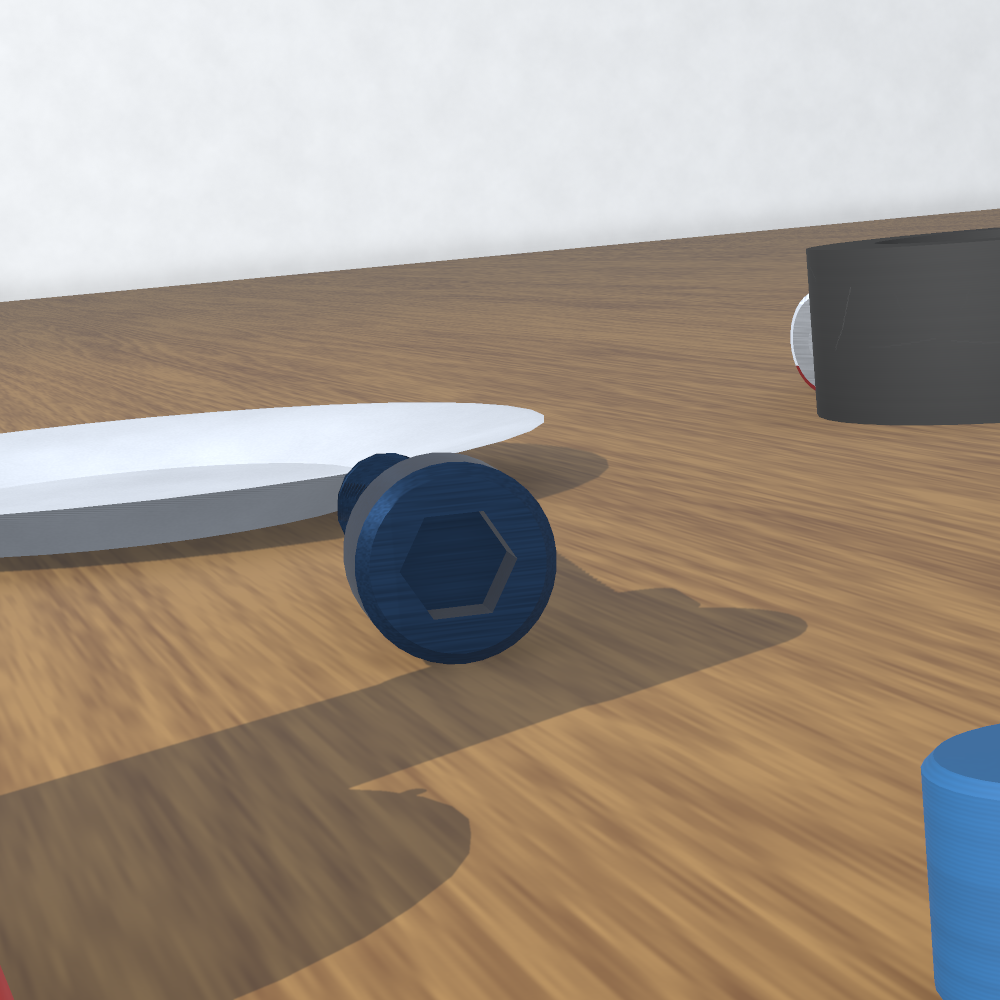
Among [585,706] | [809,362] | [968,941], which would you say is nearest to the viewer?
[968,941]

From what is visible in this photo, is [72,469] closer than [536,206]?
Yes

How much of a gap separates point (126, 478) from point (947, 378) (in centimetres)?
22.1

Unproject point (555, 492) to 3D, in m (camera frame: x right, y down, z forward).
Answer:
(0.013, -0.002, 0.543)

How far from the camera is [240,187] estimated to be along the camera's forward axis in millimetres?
2905

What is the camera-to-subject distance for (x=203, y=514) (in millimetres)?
505

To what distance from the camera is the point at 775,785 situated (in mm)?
264

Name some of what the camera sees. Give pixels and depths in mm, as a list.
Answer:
- bolt [445, 554]: 353 mm

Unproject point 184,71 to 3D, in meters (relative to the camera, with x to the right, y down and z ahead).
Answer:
(-0.395, -0.536, 2.870)

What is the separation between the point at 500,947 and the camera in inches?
8.46

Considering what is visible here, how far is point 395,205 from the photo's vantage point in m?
2.97

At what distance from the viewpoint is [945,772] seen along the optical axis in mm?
185

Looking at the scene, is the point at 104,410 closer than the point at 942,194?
Yes

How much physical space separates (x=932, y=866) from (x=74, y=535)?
341 millimetres

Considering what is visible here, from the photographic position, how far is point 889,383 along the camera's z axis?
0.62 m

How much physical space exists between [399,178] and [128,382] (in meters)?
1.92

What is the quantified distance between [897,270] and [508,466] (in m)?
0.12

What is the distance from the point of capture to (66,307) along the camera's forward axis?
7.756ft
